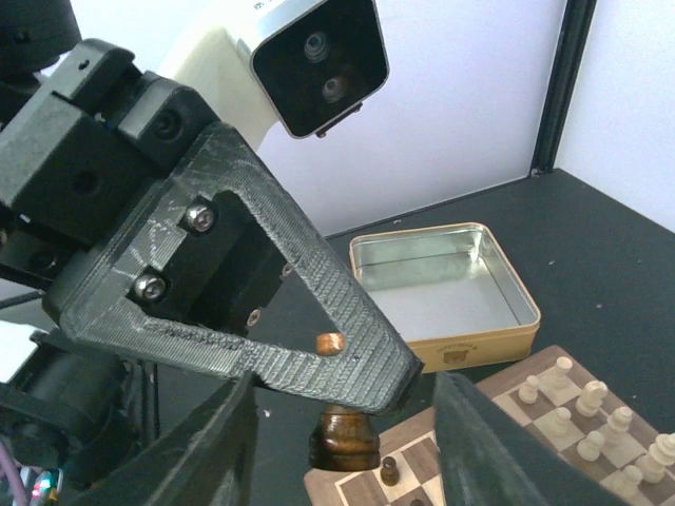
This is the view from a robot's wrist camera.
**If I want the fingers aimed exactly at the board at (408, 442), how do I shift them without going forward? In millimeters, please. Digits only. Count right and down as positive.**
+60, +235

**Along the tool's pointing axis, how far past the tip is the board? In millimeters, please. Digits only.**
183

